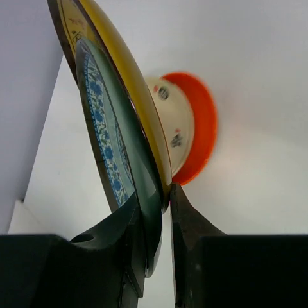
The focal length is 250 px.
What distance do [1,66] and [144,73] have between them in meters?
0.304

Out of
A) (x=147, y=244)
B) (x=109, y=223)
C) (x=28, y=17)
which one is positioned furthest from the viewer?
(x=28, y=17)

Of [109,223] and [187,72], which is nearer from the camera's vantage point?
[109,223]

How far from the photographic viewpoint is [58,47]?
568mm

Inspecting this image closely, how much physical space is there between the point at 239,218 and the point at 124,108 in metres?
0.237

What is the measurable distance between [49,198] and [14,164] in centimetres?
14.5

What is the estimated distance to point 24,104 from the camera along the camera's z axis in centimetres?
56.8

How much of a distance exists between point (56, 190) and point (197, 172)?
33.7 centimetres

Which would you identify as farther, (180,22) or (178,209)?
(180,22)

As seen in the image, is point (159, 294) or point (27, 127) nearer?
point (159, 294)

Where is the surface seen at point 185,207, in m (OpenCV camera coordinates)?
(0.013, 0.022, 0.102)

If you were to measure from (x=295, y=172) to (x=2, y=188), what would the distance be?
61.4cm

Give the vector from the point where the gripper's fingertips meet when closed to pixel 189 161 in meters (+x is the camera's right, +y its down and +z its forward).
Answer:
(0.039, -0.011, 0.157)

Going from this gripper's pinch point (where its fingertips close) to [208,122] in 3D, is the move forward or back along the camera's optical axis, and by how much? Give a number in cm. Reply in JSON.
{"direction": "forward", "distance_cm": 14.5}

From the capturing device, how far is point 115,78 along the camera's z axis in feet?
0.356

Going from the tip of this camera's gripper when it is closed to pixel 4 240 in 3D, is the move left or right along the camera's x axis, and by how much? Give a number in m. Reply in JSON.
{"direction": "left", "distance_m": 0.024}

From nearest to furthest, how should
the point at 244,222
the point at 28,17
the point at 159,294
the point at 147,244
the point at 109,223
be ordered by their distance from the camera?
the point at 109,223 → the point at 147,244 → the point at 244,222 → the point at 159,294 → the point at 28,17

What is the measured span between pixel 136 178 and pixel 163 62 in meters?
0.309

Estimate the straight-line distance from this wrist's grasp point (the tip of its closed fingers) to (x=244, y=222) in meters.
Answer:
0.183

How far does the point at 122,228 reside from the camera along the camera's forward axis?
0.082 m

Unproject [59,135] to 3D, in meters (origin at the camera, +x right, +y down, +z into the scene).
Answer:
(-0.194, -0.039, 0.534)

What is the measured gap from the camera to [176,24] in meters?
0.375

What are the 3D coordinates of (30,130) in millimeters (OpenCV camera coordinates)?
(-284, -54, 599)

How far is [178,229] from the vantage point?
0.080 meters

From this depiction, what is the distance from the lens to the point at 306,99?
0.259 m

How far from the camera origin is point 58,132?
537 millimetres

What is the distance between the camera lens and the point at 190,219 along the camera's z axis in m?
0.089
